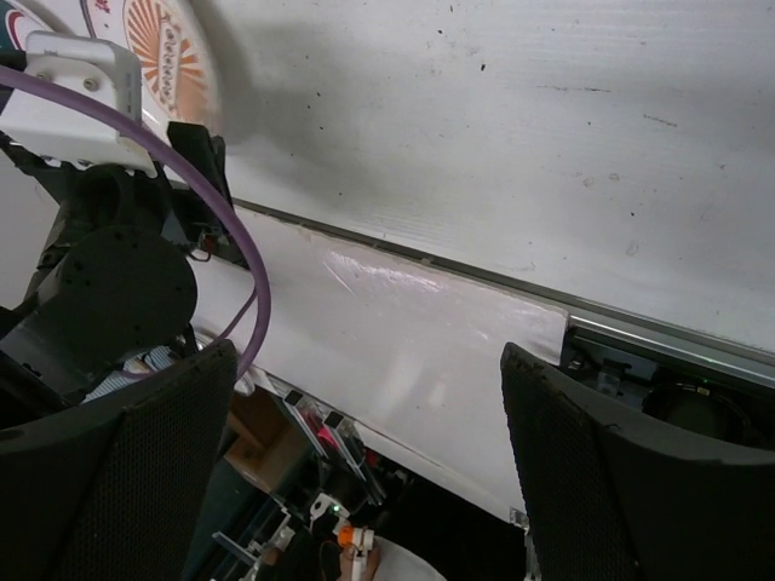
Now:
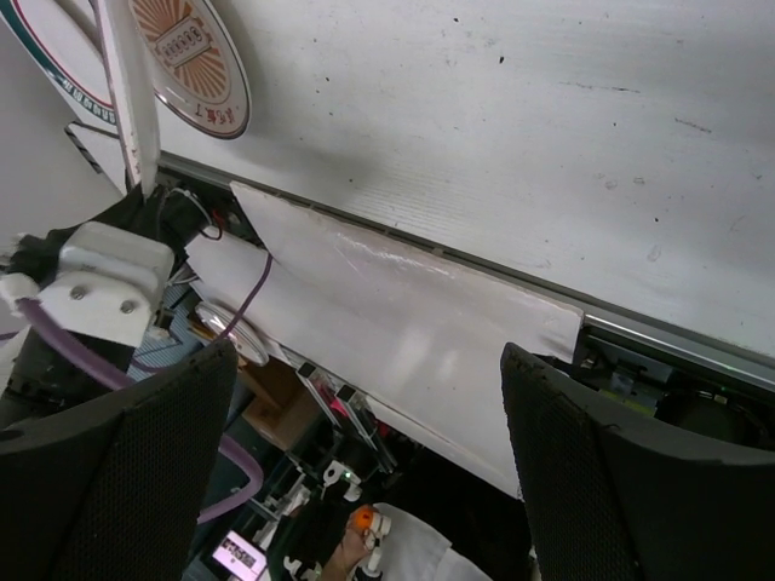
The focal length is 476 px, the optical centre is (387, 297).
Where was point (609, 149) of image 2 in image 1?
[585, 148]
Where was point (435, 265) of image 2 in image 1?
[423, 276]
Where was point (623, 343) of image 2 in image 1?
[607, 342]
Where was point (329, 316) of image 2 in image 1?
[318, 338]
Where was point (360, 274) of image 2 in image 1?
[348, 290]
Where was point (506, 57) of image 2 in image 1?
[487, 64]
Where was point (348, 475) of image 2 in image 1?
[336, 508]
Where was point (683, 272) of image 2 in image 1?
[660, 265]
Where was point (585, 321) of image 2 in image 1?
[570, 322]
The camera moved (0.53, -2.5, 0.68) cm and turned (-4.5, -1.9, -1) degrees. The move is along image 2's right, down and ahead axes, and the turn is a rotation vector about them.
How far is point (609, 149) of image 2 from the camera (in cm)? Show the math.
Match in image 1: (585, 148)
Lens distortion: small
Without the rotation = (585, 148) rotated by (4.5, 1.9, 1) degrees = (613, 107)
Disparity in y = 107 - 149 = -42 px
Pixels from centre = 107 - 297 = -190 px
Depth = (focal length * move down - pixels from centre * move ahead) / disparity = (476 * (-2.5) - (-190) * 0.68) / (-42) = (-1190 - (-129.2)) / (-42) = -1060.8 / (-42) = 25.3 cm
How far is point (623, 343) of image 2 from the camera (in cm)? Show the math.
Match in image 1: (607, 342)
Lens distortion: small
Without the rotation = (607, 342) rotated by (4.5, 1.9, 1) degrees = (625, 309)
Disparity in y = 309 - 343 = -34 px
Pixels from centre = 309 - 297 = 12 px
Depth = (focal length * move down - pixels from centre * move ahead) / disparity = (476 * (-2.5) - 12 * 0.68) / (-34) = (-1190 - 8.16) / (-34) = -1198.16 / (-34) = 35.2 cm
